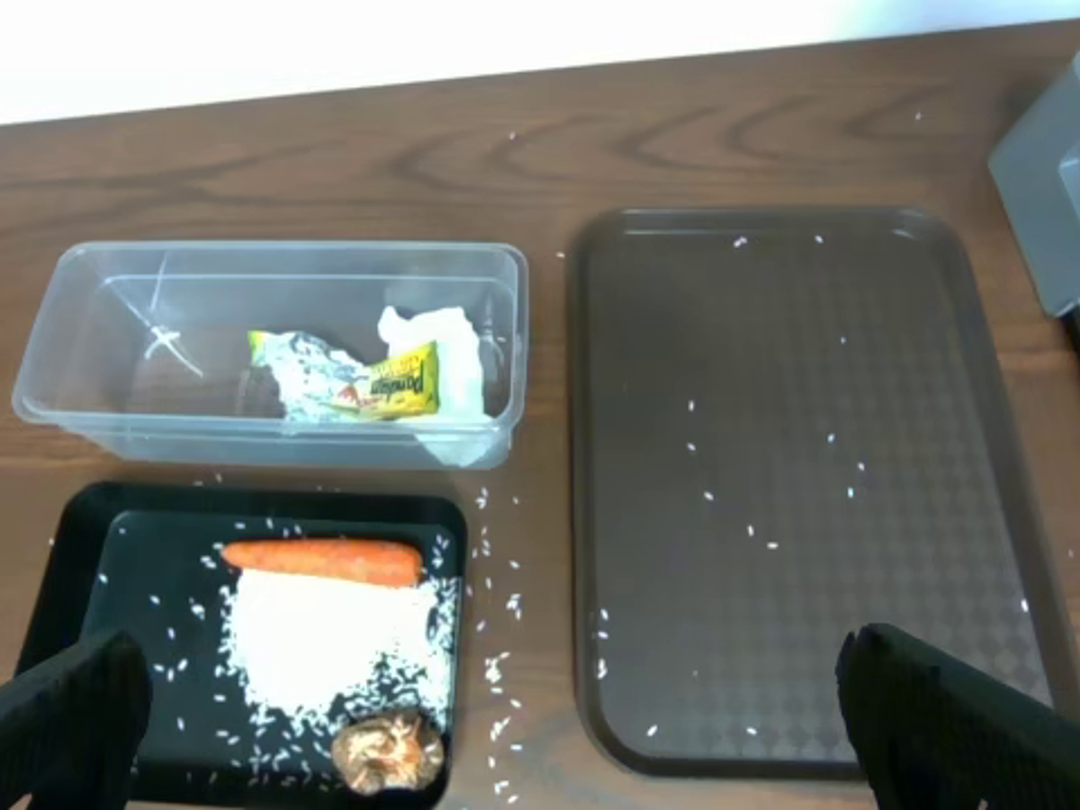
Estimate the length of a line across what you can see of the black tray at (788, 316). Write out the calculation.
Real size ≈ 30.6 cm
Edge pixels: (575, 497), (1030, 489)
Size in pixels = √((1030 − 575)² + (497 − 489)²) = 455 px
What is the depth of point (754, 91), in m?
0.646
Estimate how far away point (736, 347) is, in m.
0.542
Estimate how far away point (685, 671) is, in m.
0.454
